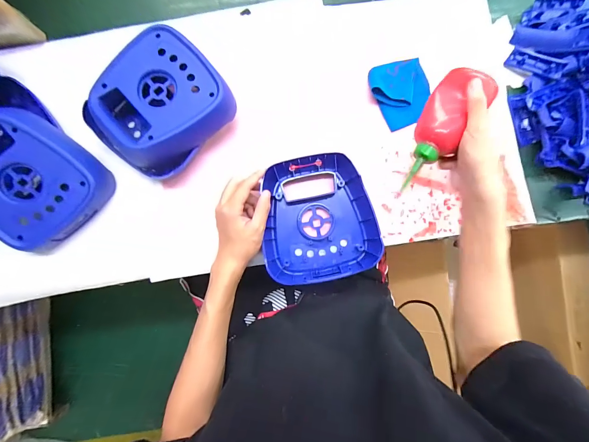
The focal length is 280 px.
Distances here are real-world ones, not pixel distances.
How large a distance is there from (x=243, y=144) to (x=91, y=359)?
133.1 cm

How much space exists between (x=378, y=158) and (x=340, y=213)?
0.110 m

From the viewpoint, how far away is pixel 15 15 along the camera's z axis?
42.9 centimetres

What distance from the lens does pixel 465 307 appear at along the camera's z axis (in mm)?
360

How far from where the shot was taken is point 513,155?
17.94 inches

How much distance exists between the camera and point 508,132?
45.8 centimetres

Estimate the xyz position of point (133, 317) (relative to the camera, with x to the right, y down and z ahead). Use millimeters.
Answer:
(-802, 480, 1416)

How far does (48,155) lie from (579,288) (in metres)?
1.383

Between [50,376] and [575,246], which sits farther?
[50,376]

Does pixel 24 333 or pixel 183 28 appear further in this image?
pixel 24 333

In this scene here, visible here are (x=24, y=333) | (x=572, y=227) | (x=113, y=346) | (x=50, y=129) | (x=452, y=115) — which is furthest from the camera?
(x=113, y=346)

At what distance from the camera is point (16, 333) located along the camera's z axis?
0.979 meters

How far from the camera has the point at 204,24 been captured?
0.448 m

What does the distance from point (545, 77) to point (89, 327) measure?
1673 mm

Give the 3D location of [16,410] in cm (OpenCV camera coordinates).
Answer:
(-93.0, 63.2, 95.1)

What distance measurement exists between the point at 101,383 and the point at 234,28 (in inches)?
60.11

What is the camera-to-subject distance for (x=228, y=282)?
1.253ft

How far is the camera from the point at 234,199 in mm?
369

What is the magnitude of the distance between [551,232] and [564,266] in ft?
0.373

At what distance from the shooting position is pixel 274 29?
47.0cm

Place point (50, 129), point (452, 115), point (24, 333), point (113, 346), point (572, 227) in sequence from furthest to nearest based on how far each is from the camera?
point (113, 346)
point (24, 333)
point (572, 227)
point (50, 129)
point (452, 115)

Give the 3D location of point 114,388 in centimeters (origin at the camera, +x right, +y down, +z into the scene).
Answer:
(-83.6, 77.6, 132.0)

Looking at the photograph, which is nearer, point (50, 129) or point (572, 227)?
point (50, 129)
